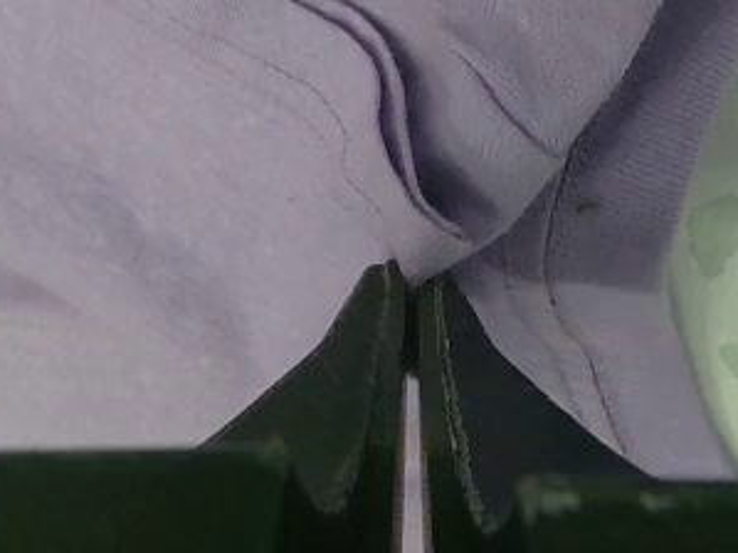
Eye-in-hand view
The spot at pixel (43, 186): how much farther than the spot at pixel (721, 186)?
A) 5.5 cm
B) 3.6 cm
B
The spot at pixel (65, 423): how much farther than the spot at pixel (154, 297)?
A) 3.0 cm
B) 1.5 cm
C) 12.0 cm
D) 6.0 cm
D
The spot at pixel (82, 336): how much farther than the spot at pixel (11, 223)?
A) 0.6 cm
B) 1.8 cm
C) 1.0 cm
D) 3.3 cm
D
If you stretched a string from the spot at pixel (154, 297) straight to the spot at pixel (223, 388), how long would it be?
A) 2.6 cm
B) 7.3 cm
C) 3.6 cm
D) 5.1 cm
A
